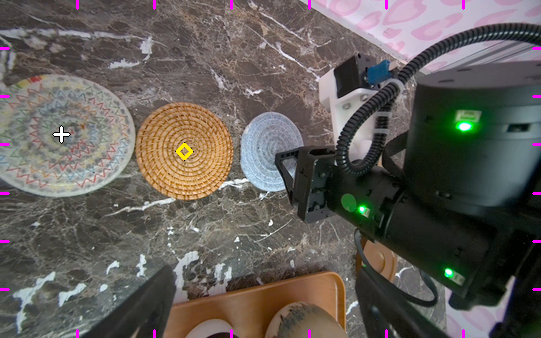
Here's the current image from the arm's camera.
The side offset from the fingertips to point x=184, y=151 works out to 3 inches to the left.
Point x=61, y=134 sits 8 inches from the gripper's fingertips.
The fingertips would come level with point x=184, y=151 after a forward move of 6 inches.
